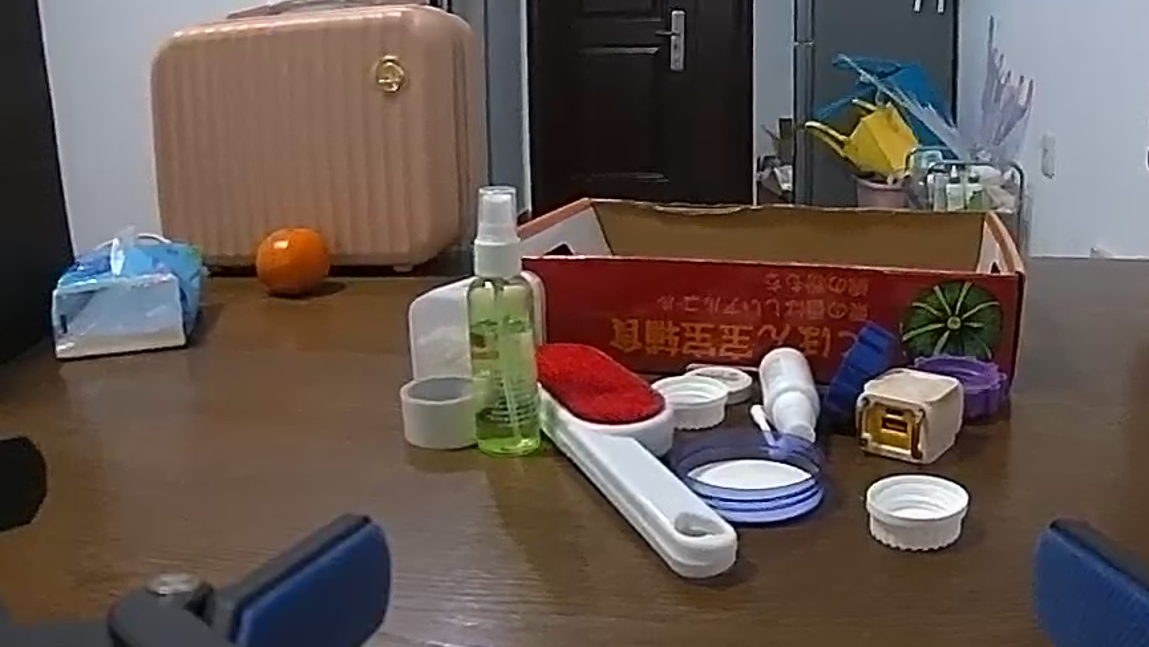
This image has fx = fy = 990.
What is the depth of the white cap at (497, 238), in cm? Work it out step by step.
Real span: about 4.3 cm
Endpoints: (497, 186), (497, 278)
Span in pixels = 278 - 186 = 92 px
Distance from the camera = focal length * real span / span in pixels = 990 * 4.3 / 92 = 46.3 cm
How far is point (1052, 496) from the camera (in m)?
0.42
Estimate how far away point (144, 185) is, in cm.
302.4
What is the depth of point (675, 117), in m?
5.13
